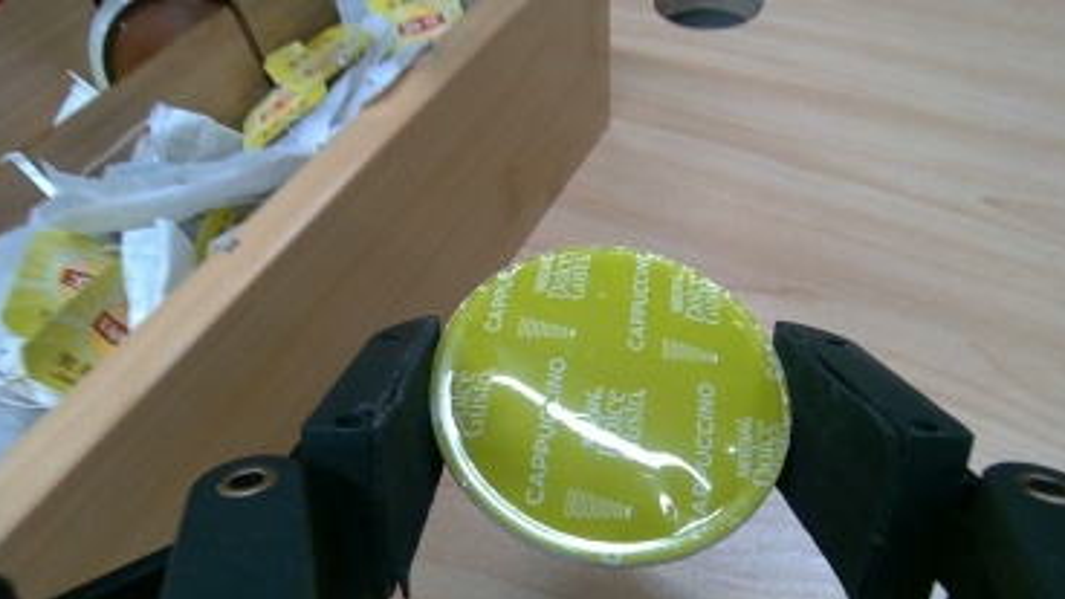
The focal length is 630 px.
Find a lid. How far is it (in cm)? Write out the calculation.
Location: (612, 406)
Edges: (432, 405), (785, 405)
Size in the image = 785 - 432 = 353 px
Real size ≈ 4.6 cm
Depth = focal length * real size / size in the image = 630 * 4.6 / 353 = 8.2 cm
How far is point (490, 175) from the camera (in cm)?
17.7
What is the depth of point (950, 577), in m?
0.07
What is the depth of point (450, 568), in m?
0.16
